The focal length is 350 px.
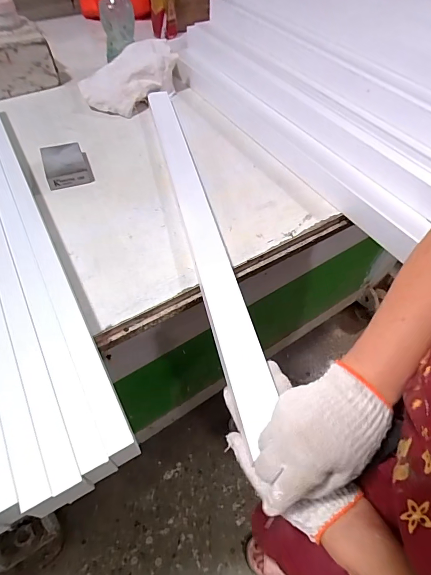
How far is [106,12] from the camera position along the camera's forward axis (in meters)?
0.886

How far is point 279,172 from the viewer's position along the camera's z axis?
26.08 inches

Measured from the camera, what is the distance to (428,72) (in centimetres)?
57.5

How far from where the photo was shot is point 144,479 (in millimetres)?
1127

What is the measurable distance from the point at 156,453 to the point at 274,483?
98.8 centimetres

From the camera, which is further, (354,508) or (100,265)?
(100,265)

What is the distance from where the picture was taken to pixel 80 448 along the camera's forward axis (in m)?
0.331

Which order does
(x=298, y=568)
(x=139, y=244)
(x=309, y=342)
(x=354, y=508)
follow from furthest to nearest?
(x=309, y=342)
(x=139, y=244)
(x=298, y=568)
(x=354, y=508)

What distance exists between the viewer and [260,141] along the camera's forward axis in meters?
0.711

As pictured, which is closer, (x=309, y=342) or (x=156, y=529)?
(x=156, y=529)

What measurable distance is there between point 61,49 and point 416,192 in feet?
3.823

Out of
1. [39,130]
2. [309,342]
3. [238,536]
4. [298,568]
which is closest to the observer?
[298,568]

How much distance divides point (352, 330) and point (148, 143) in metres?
1.066

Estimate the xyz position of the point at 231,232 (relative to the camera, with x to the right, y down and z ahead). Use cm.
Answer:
(2.6, -8.9, 56.6)

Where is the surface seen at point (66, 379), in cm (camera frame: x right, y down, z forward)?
(-15.7, 9.8, 37.4)

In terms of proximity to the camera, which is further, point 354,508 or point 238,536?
point 238,536

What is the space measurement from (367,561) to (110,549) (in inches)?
38.96

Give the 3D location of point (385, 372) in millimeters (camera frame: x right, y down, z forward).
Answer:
(145, 73, 302)

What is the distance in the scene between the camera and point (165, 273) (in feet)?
1.668

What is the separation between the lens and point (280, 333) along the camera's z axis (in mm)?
1171

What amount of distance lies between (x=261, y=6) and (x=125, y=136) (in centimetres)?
50.4

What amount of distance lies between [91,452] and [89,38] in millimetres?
1287

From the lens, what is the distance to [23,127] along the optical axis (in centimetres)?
76.8
